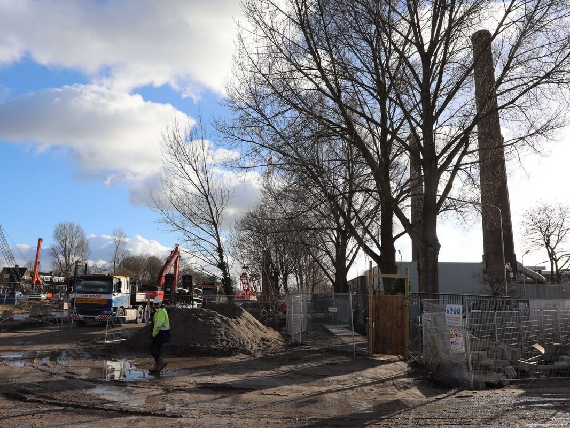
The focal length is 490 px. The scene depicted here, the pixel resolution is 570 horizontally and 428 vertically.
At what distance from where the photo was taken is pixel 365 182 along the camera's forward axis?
21.5 metres

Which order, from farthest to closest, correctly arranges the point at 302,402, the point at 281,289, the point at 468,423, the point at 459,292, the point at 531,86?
1. the point at 459,292
2. the point at 281,289
3. the point at 531,86
4. the point at 302,402
5. the point at 468,423

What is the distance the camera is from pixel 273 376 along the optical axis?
1197cm

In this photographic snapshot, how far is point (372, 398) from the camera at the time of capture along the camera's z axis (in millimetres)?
9578

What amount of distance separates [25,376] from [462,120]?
52.2 feet

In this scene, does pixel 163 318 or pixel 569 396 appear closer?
pixel 569 396

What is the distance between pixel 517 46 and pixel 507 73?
92 centimetres

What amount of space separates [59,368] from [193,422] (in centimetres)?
649

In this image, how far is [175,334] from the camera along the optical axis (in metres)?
16.4

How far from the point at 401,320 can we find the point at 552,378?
458 centimetres

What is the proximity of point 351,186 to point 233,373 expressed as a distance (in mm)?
10816

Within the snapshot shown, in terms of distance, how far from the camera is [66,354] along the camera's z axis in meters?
15.1

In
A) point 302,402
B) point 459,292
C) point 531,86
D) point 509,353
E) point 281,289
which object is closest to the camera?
point 302,402

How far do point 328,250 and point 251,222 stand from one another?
624cm

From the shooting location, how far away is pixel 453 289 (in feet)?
217

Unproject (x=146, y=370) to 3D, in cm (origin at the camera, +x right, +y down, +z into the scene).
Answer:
(-353, 397, 1239)

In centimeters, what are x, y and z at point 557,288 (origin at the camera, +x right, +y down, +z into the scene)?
(3083, 842, 5628)

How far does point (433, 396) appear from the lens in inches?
389

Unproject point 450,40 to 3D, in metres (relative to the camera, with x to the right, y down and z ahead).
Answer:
(5.67, -5.92, 16.96)

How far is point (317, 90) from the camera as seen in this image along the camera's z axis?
1743 centimetres

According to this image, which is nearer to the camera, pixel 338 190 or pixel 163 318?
pixel 163 318

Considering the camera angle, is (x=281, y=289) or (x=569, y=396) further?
(x=281, y=289)

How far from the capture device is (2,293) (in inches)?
2381
